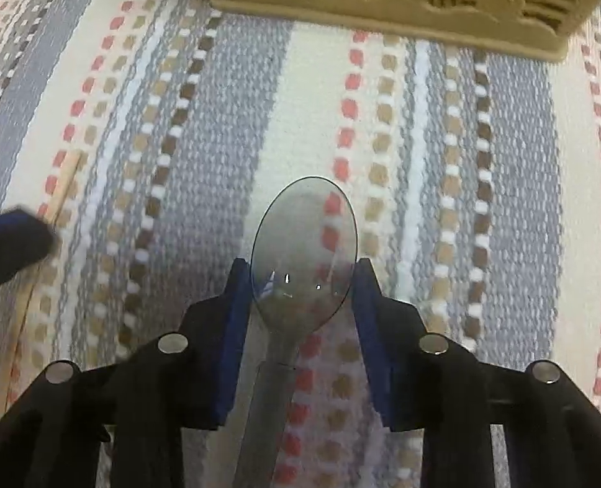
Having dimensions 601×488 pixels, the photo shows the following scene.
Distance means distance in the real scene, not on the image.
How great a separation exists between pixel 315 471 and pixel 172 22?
190mm

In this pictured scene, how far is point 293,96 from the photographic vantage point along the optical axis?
0.135 metres

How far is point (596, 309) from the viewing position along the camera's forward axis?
0.371 ft

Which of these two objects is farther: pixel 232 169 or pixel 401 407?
pixel 232 169

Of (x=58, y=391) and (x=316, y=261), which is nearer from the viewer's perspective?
(x=58, y=391)

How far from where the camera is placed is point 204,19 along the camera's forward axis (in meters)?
0.144

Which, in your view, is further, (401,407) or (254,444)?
(254,444)

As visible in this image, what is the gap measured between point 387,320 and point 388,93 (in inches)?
3.35

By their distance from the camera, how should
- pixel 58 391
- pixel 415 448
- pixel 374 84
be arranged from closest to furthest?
pixel 58 391 → pixel 415 448 → pixel 374 84

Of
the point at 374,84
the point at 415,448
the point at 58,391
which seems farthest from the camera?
the point at 374,84

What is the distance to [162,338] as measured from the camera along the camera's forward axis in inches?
3.31

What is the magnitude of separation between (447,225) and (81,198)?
137 mm

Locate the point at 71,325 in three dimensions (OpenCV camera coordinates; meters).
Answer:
(-0.086, 0.034, 0.125)

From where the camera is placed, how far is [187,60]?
14.0 cm

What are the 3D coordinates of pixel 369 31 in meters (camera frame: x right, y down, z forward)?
(0.028, -0.086, 0.137)

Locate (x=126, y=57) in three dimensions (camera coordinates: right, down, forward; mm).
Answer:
(-79, -80, 143)

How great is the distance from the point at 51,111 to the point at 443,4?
174 millimetres

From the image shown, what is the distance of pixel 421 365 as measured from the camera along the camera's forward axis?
0.259ft

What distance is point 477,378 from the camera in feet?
0.236

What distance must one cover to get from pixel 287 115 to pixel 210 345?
3.42 inches

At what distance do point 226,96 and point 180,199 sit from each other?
0.143 feet

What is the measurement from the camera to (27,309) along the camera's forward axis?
127 millimetres

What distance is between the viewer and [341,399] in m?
0.116
